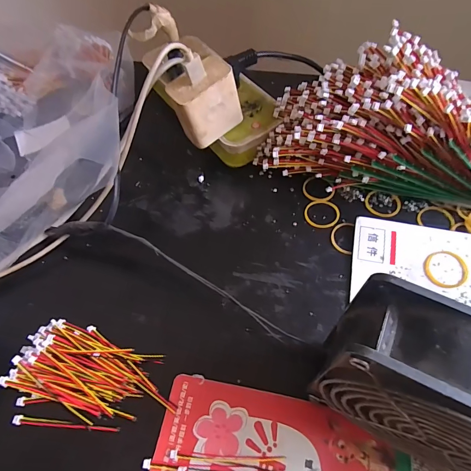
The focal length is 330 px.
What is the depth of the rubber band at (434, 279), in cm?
26.1
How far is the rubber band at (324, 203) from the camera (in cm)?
29.7
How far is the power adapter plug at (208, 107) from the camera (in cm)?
28.9
